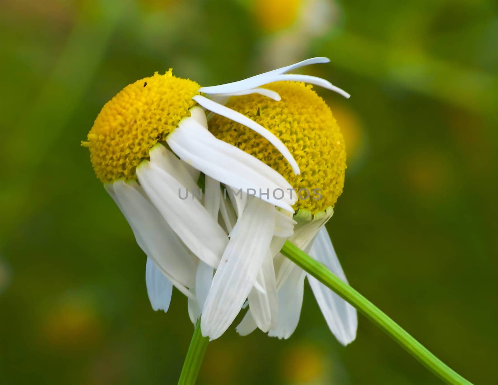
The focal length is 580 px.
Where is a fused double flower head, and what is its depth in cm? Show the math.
Pixel: (240, 195)
Endpoints: (156, 73), (343, 342)
Size in pixels = √((343 - 156)² + (342 - 73)²) = 328 px
Real size ≈ 2.2 cm
Distance from the camera = focal length · real size / size in pixels = 580 · 2.2 / 328 = 3.9 cm
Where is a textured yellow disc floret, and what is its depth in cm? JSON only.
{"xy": [297, 136], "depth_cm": 3.8}
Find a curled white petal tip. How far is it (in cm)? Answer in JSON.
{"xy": [249, 125], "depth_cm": 3.6}
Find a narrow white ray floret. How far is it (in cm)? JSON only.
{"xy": [238, 267], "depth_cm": 3.7}
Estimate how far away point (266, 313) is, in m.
0.038
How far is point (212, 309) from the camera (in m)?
0.036
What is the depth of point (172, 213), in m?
0.037
